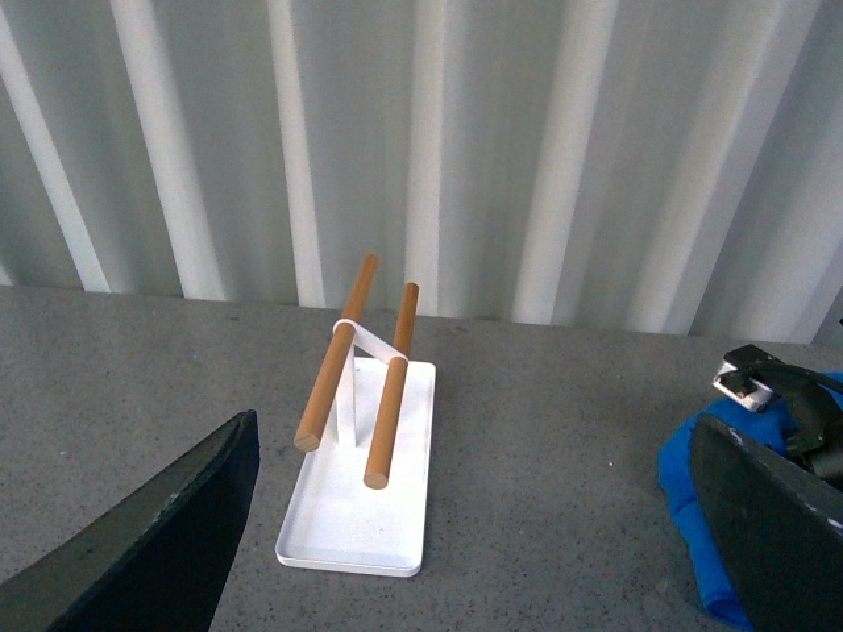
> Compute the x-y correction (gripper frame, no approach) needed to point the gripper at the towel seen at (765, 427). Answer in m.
0.216 to the right / 0.159 down
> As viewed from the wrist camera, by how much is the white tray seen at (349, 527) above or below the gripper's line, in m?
0.268 down
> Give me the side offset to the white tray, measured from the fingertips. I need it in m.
0.064 to the left
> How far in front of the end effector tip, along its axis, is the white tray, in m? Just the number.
0.194
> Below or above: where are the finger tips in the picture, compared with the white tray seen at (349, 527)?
above
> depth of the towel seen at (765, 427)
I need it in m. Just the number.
0.340
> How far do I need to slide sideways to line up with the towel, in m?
0.216 to the right
